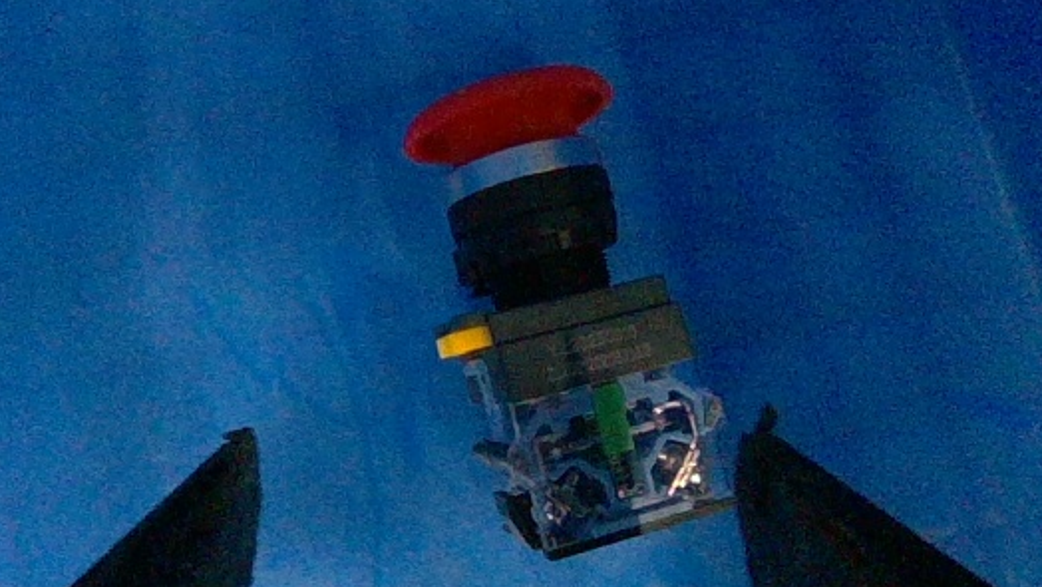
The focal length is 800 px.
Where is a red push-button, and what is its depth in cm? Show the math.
Position in the image: (531, 116)
Edge pixels: (404, 141), (609, 84)
Size in the image = √((609 − 404)² + (141 − 84)²) = 213 px
Real size ≈ 4.1 cm
Distance = focal length × real size / size in the image = 800 × 4.1 / 213 = 15.4 cm
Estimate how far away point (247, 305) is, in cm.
17.5
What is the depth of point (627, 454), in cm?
13.4
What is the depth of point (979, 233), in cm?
17.6
